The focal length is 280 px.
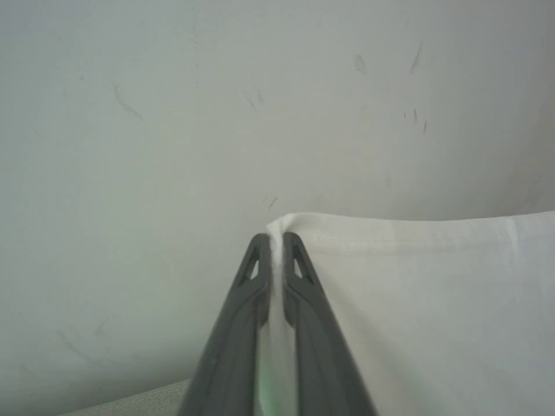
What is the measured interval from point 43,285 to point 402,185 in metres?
0.386

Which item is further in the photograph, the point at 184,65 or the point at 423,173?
the point at 423,173

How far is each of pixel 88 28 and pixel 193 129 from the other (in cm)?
9.3

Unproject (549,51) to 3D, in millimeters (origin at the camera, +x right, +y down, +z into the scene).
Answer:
(297, -171, 281)

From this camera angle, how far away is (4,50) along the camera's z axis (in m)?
0.176

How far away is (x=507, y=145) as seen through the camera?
0.323 m

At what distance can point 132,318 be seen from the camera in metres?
0.329

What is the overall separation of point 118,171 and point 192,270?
0.129 meters

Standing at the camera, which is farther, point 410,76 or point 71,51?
point 410,76

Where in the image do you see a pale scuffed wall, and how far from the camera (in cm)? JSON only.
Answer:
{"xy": [207, 115], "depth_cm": 22.8}

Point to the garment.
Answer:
(437, 300)

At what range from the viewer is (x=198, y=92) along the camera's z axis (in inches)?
8.54

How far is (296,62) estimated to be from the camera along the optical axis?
0.221 metres

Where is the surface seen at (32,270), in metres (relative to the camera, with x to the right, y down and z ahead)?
(-0.231, 0.059, 0.267)

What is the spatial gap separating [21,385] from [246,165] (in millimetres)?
365

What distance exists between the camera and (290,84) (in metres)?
0.229

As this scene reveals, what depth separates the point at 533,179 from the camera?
370 millimetres

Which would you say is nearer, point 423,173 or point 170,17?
point 170,17

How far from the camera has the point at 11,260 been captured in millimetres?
257
